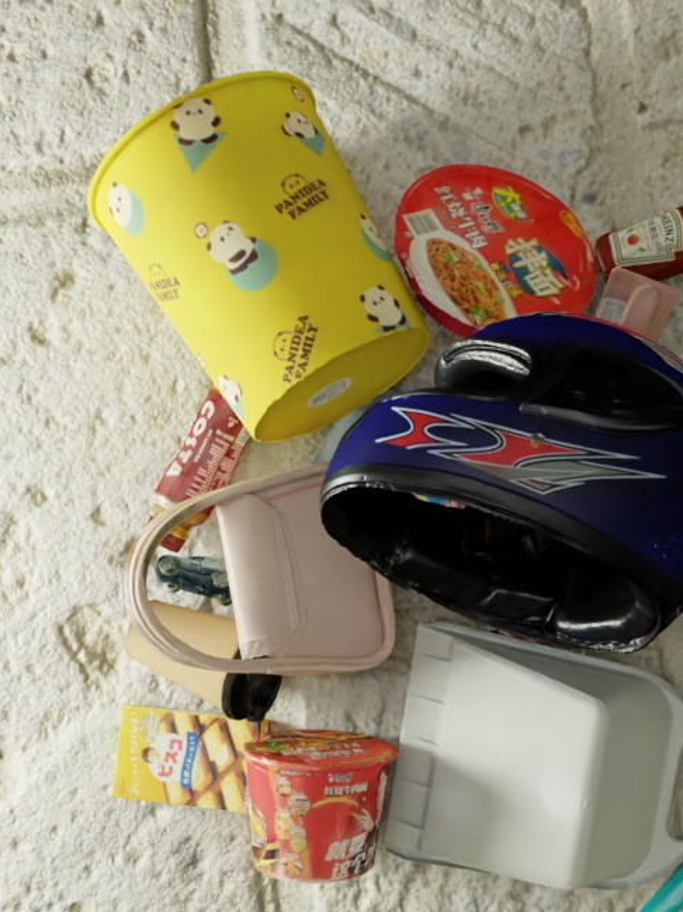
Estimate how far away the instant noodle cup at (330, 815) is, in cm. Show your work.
Opposite edges: (245, 805), (384, 805)
Physical size ≈ 12.4 cm
Size in pixels = 384 − 245 = 139 px
Focal length ≈ 1290 px
Distance = focal length × physical size ÷ size in pixels = 1290 × 12.4 ÷ 139 = 115.1 cm
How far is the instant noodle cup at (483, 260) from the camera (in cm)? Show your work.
Opposite edges: (394, 250), (594, 250)
Physical size ≈ 18.2 cm
Size in pixels = 594 − 394 = 200 px
Distance = focal length × physical size ÷ size in pixels = 1290 × 18.2 ÷ 200 = 117.4 cm
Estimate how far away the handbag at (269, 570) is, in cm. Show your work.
Opposite edges: (123, 584), (391, 586)
Physical size ≈ 23.4 cm
Size in pixels = √((391 − 123)² + (586 − 584)²) = 268 px
Distance = focal length × physical size ÷ size in pixels = 1290 × 23.4 ÷ 268 = 112.6 cm
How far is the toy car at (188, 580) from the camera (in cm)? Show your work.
Opposite edges: (153, 566), (229, 587)
Physical size ≈ 7.5 cm
Size in pixels = √((229 − 153)² + (587 − 566)²) = 79 px
Distance = focal length × physical size ÷ size in pixels = 1290 × 7.5 ÷ 79 = 122.5 cm
